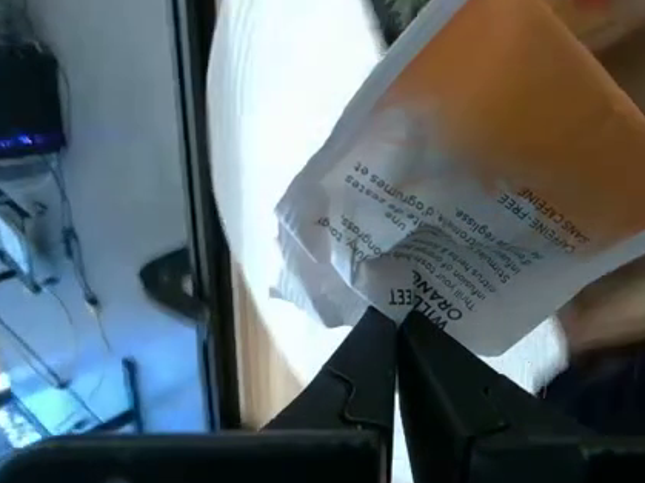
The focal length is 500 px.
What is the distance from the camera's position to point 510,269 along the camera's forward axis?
0.102 meters

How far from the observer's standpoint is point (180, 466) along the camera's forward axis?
3.5 cm

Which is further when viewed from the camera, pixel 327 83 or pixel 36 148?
pixel 36 148

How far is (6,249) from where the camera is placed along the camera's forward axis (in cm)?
310.0

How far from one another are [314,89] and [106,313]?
2790 mm

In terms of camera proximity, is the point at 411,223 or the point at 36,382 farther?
the point at 36,382

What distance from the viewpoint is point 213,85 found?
1.004 feet

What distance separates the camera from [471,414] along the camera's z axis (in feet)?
0.203

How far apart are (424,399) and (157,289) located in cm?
31.0

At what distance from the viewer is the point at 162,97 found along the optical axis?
186.6cm

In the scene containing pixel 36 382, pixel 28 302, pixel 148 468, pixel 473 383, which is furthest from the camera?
pixel 36 382

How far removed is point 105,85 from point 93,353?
5.425ft

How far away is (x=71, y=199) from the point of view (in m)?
2.645

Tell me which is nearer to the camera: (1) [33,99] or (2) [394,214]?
(2) [394,214]

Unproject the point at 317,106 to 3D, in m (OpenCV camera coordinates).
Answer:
(-0.002, -0.069, 0.258)

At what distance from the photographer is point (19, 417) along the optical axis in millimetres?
3858

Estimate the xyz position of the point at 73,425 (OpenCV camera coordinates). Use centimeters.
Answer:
(-168.4, 125.1, 347.9)

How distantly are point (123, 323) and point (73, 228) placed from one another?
1.906ft

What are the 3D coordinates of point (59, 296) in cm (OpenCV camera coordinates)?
(-157.9, 33.1, 311.3)

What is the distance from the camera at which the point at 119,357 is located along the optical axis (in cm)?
279.2

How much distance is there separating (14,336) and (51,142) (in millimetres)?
2167

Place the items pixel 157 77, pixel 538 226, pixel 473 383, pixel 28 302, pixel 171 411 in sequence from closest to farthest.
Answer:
pixel 473 383, pixel 538 226, pixel 157 77, pixel 171 411, pixel 28 302

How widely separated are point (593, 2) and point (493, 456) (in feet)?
0.469
